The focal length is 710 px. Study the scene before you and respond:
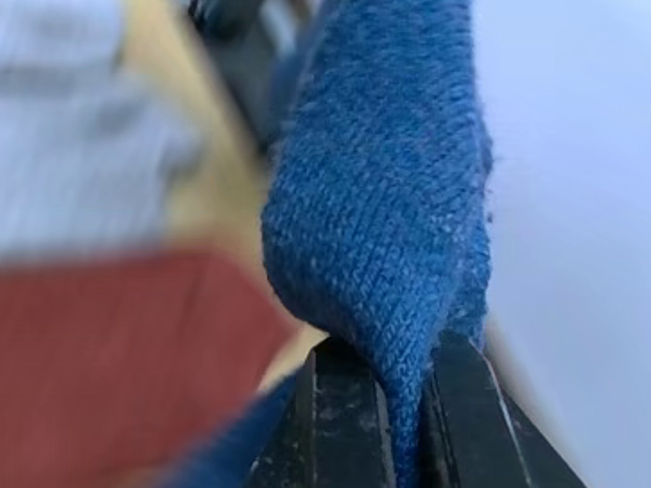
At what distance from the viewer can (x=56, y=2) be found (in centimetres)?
30.0

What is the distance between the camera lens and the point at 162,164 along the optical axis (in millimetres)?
284

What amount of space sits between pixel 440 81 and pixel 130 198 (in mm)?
198

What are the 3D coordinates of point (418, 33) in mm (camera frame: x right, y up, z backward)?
(12, 28, -92)

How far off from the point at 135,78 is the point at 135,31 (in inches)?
1.11

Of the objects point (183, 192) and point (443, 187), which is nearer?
point (443, 187)

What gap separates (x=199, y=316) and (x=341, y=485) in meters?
0.199

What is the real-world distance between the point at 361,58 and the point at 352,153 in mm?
13

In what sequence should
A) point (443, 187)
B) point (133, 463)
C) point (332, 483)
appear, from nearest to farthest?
point (332, 483) → point (443, 187) → point (133, 463)

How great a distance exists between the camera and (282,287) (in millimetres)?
91

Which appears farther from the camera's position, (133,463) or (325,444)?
(133,463)

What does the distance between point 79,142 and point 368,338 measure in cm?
22.2

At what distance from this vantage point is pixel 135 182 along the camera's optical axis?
0.273 metres

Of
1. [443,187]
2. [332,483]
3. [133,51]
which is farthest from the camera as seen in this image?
[133,51]

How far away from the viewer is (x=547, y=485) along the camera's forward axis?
6.4 cm

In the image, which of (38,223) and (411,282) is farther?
(38,223)

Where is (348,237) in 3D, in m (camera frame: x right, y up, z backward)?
(0.003, 0.001, -0.084)

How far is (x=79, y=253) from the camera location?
0.245 m

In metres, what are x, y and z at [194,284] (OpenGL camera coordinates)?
(-0.049, -0.015, -0.261)

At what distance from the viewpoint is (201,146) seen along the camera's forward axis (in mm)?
299

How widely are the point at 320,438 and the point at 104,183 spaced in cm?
22.0

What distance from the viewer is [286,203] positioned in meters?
0.089

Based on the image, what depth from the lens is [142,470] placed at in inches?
8.54
